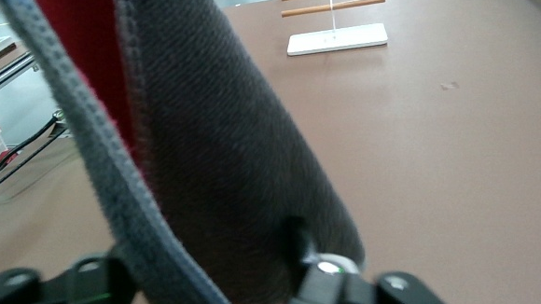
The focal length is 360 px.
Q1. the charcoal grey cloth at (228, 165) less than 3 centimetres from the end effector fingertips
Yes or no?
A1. no

